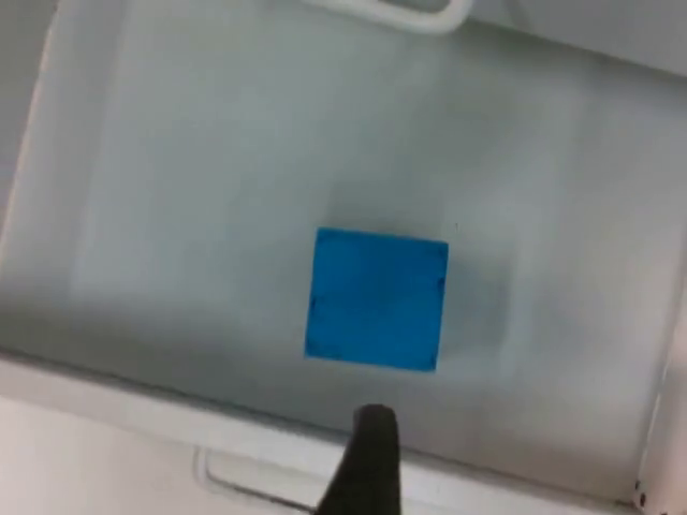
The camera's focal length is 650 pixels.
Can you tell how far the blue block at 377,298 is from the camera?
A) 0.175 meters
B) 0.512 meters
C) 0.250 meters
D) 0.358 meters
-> C
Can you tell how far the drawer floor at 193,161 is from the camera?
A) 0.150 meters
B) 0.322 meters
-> B
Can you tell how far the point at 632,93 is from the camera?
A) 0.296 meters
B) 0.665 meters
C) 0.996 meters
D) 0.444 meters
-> A
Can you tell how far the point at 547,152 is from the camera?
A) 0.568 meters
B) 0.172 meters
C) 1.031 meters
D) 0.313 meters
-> D
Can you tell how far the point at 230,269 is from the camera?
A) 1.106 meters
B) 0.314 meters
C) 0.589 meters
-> B
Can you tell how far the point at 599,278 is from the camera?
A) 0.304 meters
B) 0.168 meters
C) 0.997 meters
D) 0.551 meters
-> A
